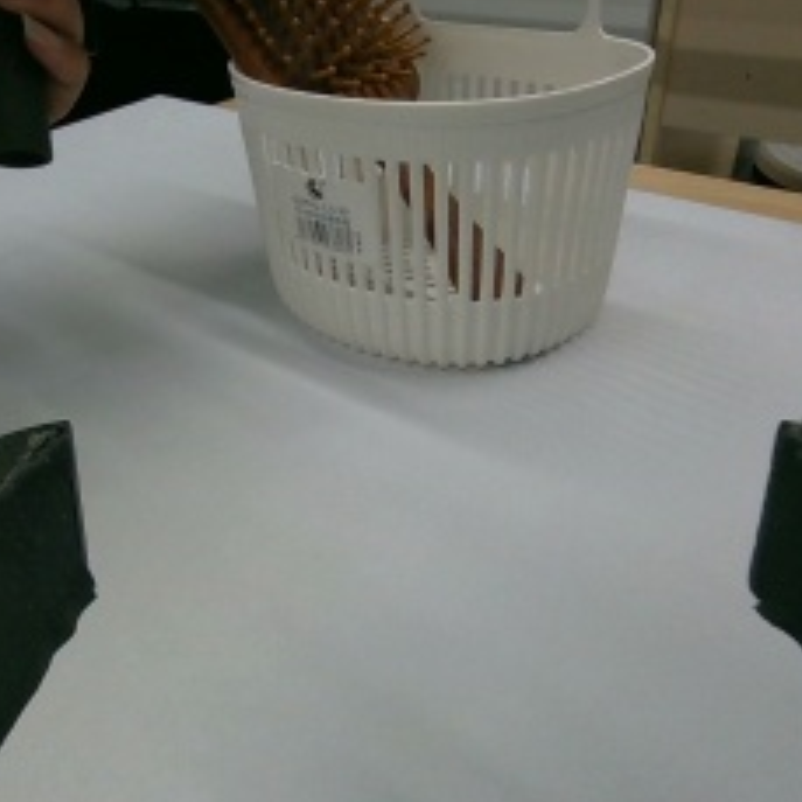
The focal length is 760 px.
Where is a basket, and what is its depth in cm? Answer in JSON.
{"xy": [439, 201], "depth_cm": 25.0}
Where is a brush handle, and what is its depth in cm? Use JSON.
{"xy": [8, 75], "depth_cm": 26.0}
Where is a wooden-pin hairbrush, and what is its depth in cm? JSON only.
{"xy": [320, 40], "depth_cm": 29.4}
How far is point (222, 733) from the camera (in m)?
0.178
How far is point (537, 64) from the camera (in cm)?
30.5
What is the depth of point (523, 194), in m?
0.249
